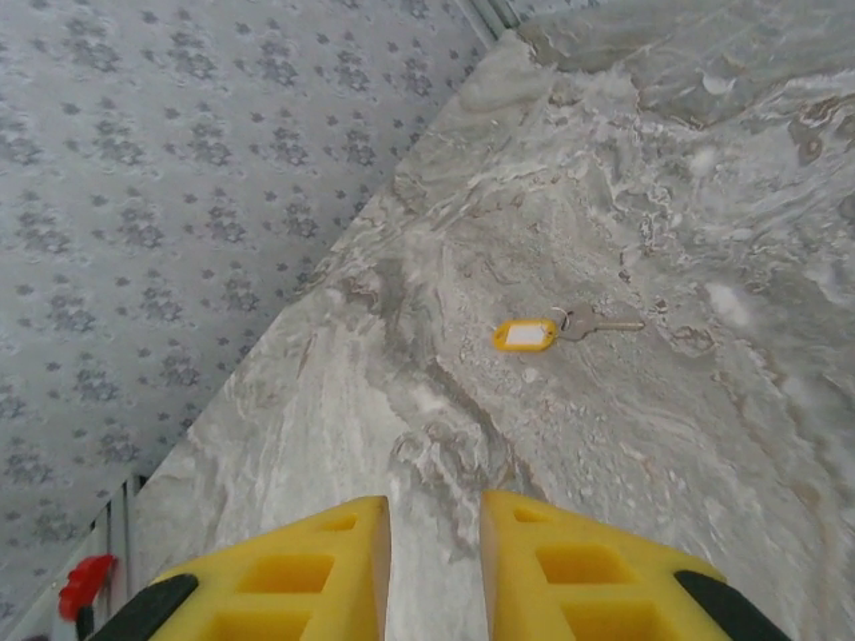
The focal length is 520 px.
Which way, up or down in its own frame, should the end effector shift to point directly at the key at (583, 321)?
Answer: Down
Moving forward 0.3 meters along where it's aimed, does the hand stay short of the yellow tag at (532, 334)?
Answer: No
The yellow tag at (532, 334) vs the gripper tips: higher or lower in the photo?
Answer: Higher
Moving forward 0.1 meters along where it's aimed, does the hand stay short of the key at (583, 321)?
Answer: Yes
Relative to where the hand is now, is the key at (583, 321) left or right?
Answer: right
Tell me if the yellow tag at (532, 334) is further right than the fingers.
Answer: Yes
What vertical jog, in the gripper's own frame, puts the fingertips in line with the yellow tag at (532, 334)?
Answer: Down by 0.078 meters
